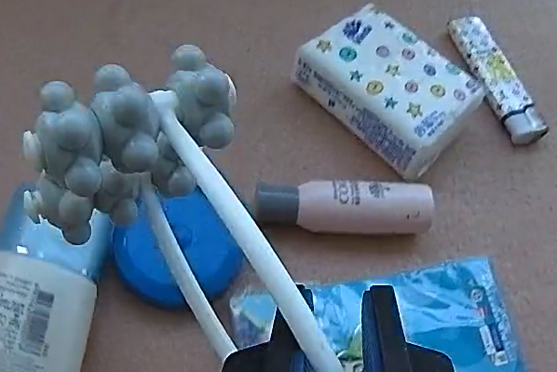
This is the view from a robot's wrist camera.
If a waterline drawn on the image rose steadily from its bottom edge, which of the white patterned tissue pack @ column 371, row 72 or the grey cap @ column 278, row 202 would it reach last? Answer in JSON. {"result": "the white patterned tissue pack"}
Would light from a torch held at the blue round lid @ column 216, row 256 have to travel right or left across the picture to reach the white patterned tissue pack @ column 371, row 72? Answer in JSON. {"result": "right"}
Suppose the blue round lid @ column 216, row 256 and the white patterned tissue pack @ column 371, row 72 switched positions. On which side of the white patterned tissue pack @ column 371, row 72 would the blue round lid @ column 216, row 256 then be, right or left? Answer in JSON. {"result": "right"}
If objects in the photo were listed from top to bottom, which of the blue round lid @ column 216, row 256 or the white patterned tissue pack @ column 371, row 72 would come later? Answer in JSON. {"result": "the blue round lid"}
